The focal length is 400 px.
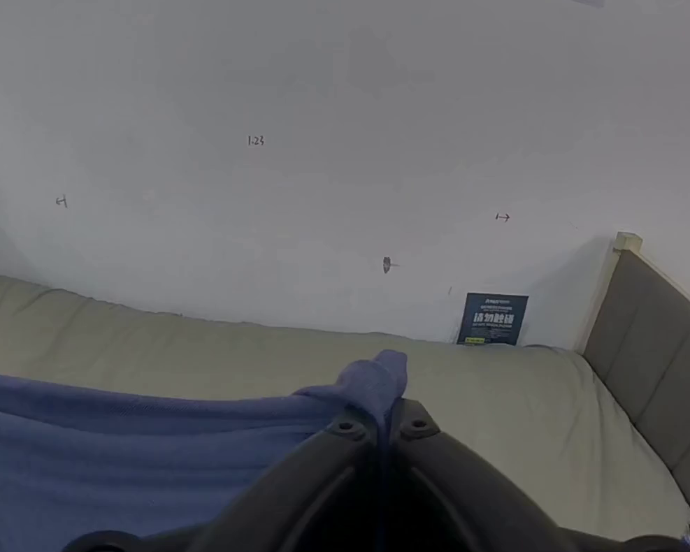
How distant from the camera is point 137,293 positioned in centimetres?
110.1

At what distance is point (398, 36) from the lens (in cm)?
74.9

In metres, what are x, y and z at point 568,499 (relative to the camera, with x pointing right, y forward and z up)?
(0.370, 0.549, -0.400)

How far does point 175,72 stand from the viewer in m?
0.821

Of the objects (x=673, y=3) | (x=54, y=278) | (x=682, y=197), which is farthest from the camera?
(x=54, y=278)

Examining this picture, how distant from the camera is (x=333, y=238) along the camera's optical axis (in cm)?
97.5

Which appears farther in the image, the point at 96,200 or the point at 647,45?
the point at 96,200

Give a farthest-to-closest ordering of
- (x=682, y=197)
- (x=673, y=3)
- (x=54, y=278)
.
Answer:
1. (x=54, y=278)
2. (x=682, y=197)
3. (x=673, y=3)

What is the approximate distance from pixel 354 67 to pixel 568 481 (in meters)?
0.942

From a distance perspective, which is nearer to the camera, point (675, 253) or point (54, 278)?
point (675, 253)

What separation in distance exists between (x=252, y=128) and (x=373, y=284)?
489mm

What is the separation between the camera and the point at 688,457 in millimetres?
484

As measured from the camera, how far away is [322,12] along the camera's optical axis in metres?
0.739

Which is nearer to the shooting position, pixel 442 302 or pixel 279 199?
pixel 279 199

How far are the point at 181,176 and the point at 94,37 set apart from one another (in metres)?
0.466

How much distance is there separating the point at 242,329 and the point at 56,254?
69.8 cm

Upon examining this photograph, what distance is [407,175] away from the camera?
889 millimetres

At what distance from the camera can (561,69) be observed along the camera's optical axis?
735 millimetres

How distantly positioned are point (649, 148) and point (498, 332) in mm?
661

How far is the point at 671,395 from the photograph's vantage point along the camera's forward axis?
57.1 cm

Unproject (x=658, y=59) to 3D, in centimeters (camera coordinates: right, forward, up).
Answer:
(77.6, 67.6, 53.1)

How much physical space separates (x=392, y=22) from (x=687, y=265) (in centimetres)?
111.6

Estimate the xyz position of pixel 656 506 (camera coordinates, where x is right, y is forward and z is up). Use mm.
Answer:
(520, 470, -424)
